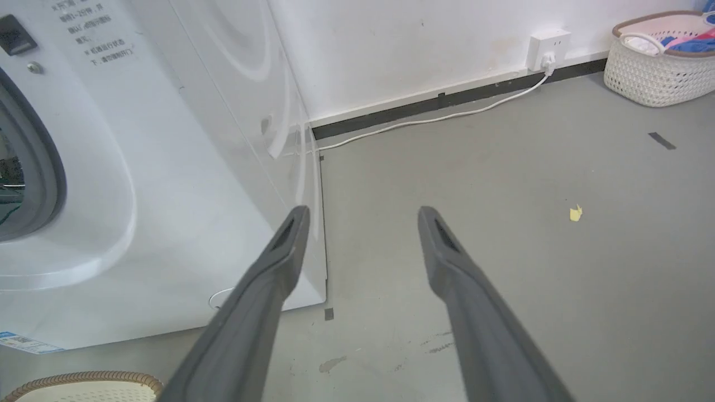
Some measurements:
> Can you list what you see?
A washing machine, two baskets, a wall socket, a plugged-in cord and a yellow scrap.
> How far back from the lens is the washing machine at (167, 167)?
Somewhere near 24.6 cm.
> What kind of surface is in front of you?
It's a smooth grey floor with a few scuffs and marks.
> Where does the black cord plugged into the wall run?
The cord is white, and it runs along the wall's base to the large appliance.
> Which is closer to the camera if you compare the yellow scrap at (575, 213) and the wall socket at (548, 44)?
It's the yellow scrap.
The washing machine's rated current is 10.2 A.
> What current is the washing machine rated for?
10.2 A
